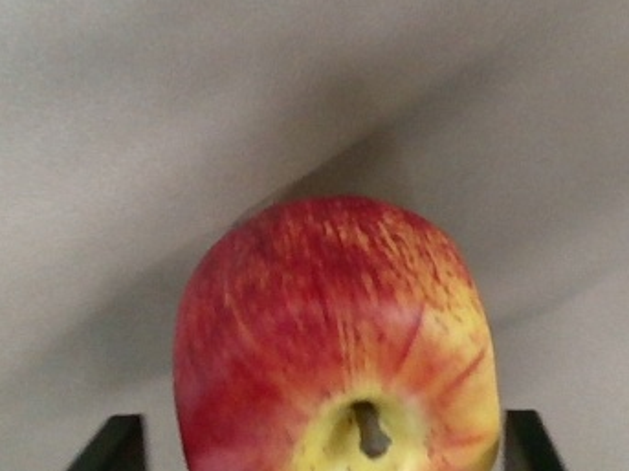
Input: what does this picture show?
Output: a close-up of a red and yellow apple on a plain greyish surface, with dark gripper tips peeking in at the bottom on either side.
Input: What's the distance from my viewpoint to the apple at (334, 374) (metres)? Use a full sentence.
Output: From the lens, the apple at (334, 374) is about 0.129 meters away.
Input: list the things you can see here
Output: an apple, two dark gripper tips, a greyish surface
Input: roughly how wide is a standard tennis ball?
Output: a tennis ball is about 6.7 cm across.
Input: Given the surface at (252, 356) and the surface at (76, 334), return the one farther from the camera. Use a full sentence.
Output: In terms of distance to the camera, between the surface at (252, 356) and the surface at (76, 334) the larger belongs to the surface at (76, 334).
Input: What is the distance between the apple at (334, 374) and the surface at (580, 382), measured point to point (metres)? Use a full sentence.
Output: The distance of the apple at (334, 374) from the surface at (580, 382) is about 0.118 meters.
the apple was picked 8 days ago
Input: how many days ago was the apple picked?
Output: 8 days
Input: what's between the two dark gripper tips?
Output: the apple
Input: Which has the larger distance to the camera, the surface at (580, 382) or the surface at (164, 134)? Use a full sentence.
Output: Out of the surface at (580, 382) and the surface at (164, 134), the one further from the camera is the surface at (580, 382).
